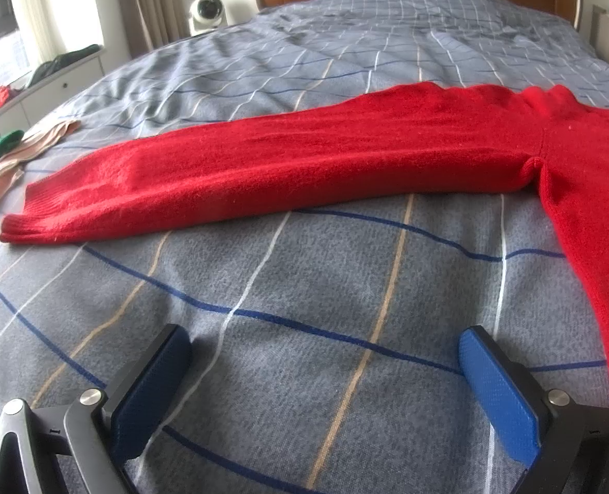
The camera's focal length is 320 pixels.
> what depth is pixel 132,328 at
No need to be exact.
10 cm from the camera.
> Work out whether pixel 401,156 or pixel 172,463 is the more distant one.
Pixel 401,156.
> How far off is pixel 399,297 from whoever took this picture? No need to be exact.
I'd estimate 10 cm.
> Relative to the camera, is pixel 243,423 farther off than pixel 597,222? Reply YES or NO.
NO
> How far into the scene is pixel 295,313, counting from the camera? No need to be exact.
10 cm from the camera.
